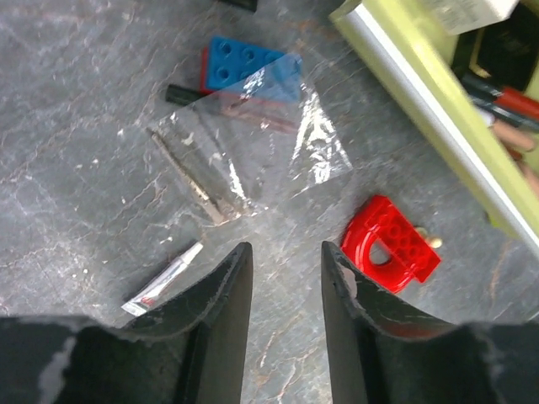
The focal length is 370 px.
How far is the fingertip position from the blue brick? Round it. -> 0.15 metres
